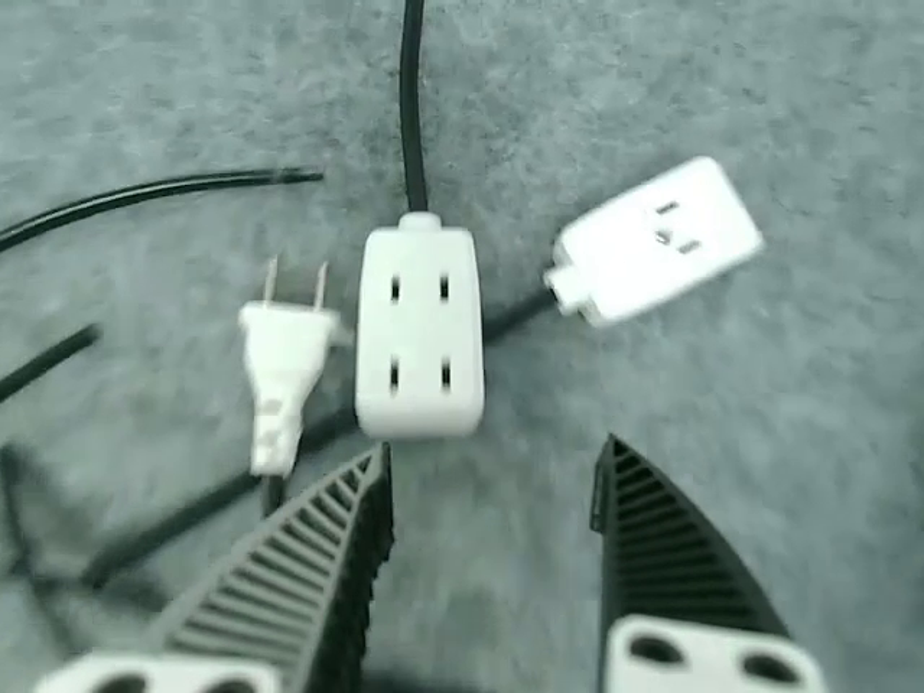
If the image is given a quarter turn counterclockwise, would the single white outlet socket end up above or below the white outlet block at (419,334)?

above

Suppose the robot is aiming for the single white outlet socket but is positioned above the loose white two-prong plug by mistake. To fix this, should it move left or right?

right

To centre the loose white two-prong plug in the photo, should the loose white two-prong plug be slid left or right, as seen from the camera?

right

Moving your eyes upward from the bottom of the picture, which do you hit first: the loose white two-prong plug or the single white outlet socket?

the loose white two-prong plug

